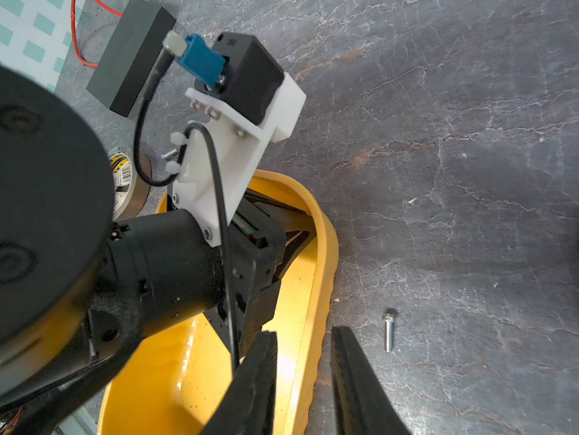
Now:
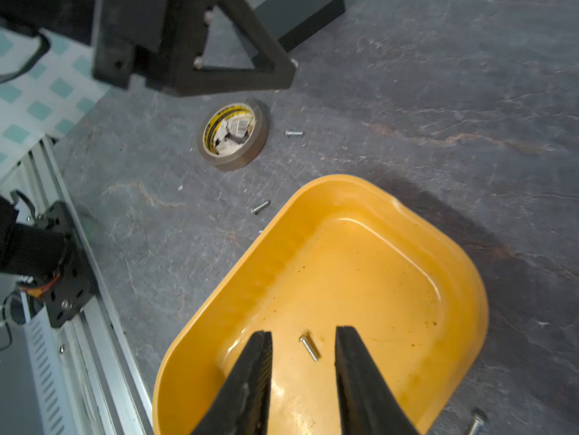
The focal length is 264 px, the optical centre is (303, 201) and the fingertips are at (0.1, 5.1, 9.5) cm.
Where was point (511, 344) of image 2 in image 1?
[394, 235]
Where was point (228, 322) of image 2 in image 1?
[165, 372]
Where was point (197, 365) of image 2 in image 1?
[152, 409]
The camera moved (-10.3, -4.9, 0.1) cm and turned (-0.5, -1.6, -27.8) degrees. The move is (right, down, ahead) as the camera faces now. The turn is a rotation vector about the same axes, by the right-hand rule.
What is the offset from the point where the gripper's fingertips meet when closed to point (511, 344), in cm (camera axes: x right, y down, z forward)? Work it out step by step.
Match in image 1: (394, 235)
Lens distortion: small
Corrected for the turn = (394, 235) rotated by (0.5, 1.6, 27.8) degrees = (376, 274)
Disparity in x = 376 − 511 = -135 px
Pixels from centre = 376 − 303 = 73 px
Depth = (focal length × move right − pixels from centre × move ahead) / disparity = (264 × (-10.3) − 73 × 0.1) / (-135) = (-2719.2 − 7.3) / (-135) = -2726.5 / (-135) = 20.2 cm
Right of the camera ≈ 15.9 cm
Down from the camera ≈ 10.3 cm
Offset = (right, down, depth) − fingertips = (15.9, 10.3, 20.2) − (0.1, 5.1, 9.5) = (15.8, 5.2, 10.7) cm
Between the fingers? no
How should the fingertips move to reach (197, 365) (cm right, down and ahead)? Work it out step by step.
Match in image 1: (152, 409)
Lens distortion: small
Corrected for the turn = (152, 409) rotated by (0.5, 1.6, 27.8) degrees = (86, 311)
Disparity in x = 86 − 197 = -111 px
Pixels from centre = 86 − 303 = -217 px
Depth = (focal length × move right − pixels from centre × move ahead) / disparity = (264 × (-10.3) − (-217) × 0.1) / (-111) = (-2719.2 − (-21.7)) / (-111) = -2697.5 / (-111) = 24.3 cm
Right of the camera ≈ -9.8 cm
Down from the camera ≈ 14.1 cm
Offset = (right, down, depth) − fingertips = (-9.8, 14.1, 24.3) − (0.1, 5.1, 9.5) = (-9.9, 9.0, 14.8) cm
Between the fingers? no
